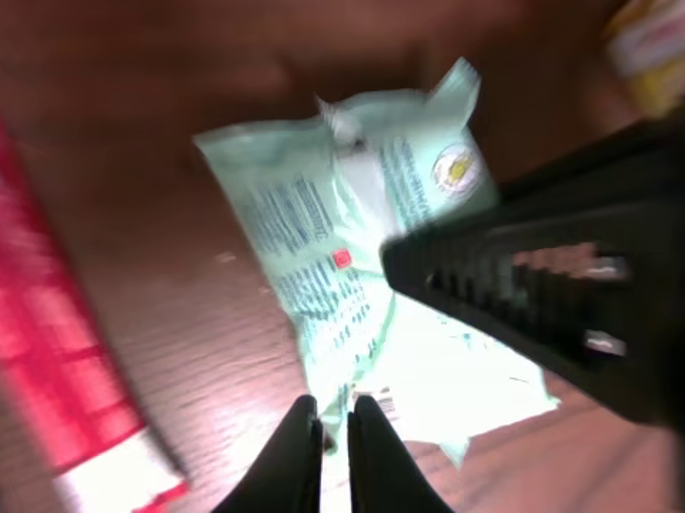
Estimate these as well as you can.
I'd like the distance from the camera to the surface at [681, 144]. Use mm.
approx. 97mm

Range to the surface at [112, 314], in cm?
approx. 16cm

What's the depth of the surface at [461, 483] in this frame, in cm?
approx. 20cm

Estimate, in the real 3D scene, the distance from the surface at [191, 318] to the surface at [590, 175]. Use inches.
approx. 5in

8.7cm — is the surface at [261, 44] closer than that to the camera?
no

